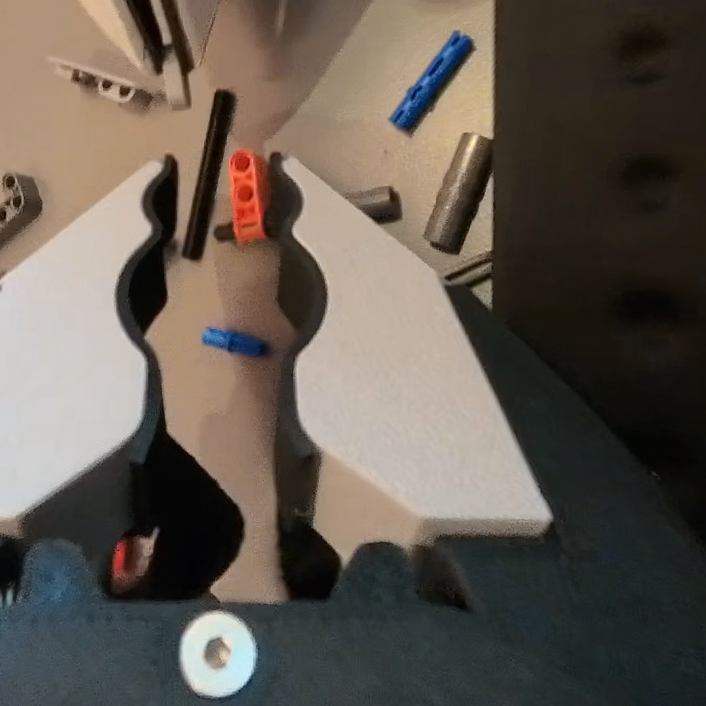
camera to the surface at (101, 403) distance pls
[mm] About 73 mm
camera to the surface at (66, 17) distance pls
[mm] About 173 mm
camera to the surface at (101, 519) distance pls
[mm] About 71 mm
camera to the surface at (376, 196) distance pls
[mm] About 137 mm
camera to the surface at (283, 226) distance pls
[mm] About 125 mm
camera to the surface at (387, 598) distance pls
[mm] About 63 mm
